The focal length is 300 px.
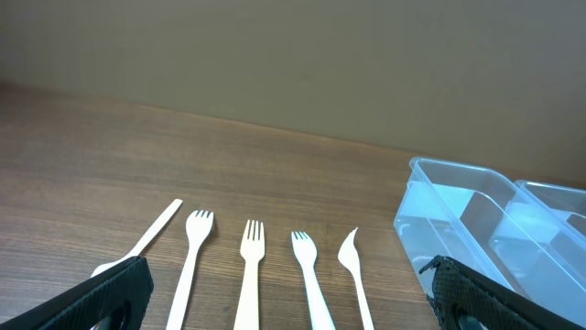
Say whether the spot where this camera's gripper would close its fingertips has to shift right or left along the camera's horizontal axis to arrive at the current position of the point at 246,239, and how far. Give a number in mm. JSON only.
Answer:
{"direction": "left", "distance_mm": 51}

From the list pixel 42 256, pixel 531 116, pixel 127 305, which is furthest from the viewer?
pixel 531 116

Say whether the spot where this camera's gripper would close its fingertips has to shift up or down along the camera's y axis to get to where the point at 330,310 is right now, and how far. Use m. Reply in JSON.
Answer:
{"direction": "down", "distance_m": 0.103}

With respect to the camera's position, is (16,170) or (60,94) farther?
(60,94)

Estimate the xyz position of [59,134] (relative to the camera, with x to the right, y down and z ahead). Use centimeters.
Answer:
(-35.5, -4.8, 44.5)

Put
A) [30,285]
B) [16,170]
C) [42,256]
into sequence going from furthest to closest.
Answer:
[16,170] → [42,256] → [30,285]

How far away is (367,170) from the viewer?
54.2 centimetres

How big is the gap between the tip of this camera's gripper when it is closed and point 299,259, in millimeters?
236

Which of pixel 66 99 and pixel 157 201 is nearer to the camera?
pixel 157 201

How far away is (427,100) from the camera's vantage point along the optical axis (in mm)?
589

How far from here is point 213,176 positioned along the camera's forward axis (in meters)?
0.430

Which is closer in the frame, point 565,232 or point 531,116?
point 565,232

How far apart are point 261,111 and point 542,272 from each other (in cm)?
49.9

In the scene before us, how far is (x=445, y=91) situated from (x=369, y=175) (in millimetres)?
237

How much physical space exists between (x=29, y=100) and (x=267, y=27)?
438 millimetres

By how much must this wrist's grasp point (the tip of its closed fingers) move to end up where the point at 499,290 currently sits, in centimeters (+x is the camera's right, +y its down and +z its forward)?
(5.0, -0.4, -2.6)

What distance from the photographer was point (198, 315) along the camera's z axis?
0.250 m

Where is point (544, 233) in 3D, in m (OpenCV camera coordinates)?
(0.284, 0.076, 0.332)

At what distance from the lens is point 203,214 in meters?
0.342

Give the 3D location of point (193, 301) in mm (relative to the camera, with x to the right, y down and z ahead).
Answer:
(-88, 119, 262)

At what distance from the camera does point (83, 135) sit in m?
0.456

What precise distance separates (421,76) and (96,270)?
582 mm

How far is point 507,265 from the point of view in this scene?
370 mm

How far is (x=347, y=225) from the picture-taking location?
15.49 inches

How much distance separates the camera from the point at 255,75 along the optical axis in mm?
567

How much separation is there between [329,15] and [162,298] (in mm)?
487

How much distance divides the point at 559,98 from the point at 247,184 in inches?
25.04
